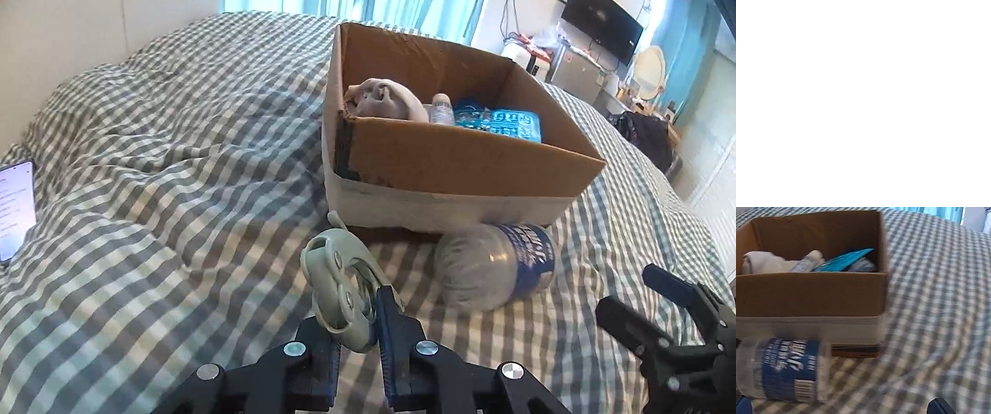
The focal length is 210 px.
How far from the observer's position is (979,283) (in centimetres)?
32.9

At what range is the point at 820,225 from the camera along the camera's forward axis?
0.31m

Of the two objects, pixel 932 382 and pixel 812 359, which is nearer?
pixel 812 359

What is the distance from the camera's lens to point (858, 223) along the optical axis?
0.31 m

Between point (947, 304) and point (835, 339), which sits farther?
point (947, 304)

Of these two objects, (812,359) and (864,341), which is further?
(864,341)

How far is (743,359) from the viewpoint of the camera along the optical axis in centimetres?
16.3

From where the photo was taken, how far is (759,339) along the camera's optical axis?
0.18 meters

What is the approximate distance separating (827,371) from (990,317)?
0.772 ft

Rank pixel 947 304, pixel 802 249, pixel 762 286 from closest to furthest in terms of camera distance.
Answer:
pixel 762 286 < pixel 947 304 < pixel 802 249

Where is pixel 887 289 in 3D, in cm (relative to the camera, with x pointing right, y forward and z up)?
(1.9, 17.3, 1.8)

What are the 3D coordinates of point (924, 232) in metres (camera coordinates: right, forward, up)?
(0.148, 0.464, 0.187)

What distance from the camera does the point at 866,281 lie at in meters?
0.16

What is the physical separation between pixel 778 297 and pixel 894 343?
0.14m

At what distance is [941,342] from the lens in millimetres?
241

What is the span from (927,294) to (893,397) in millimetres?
180

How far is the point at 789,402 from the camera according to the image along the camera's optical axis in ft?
0.58

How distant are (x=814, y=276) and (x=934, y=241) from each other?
36.3cm

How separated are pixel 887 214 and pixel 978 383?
0.49m

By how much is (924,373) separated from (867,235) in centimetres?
22.1

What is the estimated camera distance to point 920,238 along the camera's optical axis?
445 millimetres

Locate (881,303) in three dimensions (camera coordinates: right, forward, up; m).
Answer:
(0.015, 0.178, 0.006)

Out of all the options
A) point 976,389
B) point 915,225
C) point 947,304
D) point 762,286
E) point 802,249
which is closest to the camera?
point 762,286
